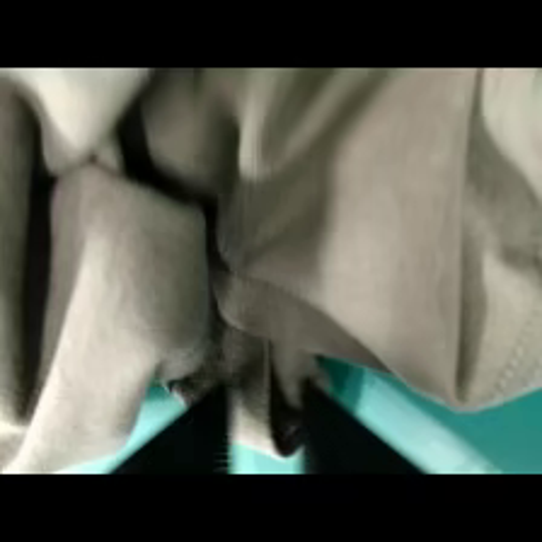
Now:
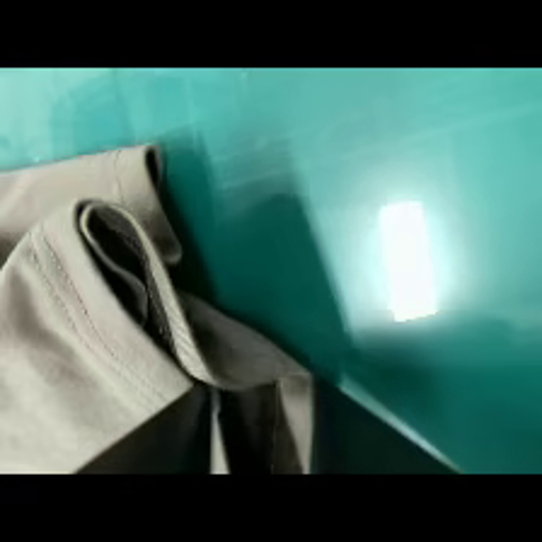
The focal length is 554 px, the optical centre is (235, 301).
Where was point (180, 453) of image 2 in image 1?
on the gripper
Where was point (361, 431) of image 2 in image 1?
on the gripper
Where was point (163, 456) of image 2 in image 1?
on the gripper
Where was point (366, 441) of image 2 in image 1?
on the gripper
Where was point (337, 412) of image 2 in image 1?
on the gripper
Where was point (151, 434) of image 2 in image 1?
on the gripper
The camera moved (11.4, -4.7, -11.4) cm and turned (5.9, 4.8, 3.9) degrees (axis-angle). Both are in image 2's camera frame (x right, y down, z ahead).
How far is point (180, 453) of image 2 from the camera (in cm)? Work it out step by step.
In image 1: it moves with the camera, so can't triangulate
Depth ~ 14.6 cm
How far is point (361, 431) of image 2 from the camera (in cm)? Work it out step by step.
In image 1: it moves with the camera, so can't triangulate
Depth ~ 14.7 cm
